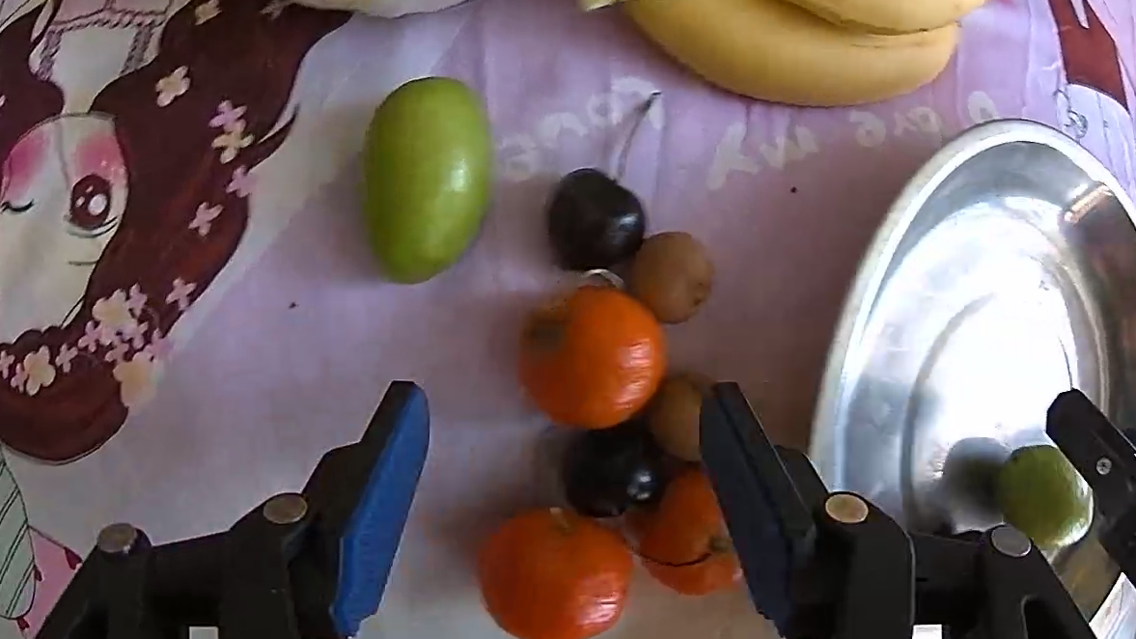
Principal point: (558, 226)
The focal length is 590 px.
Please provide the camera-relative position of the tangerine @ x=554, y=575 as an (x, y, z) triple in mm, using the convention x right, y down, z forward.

[-1, 82, 130]

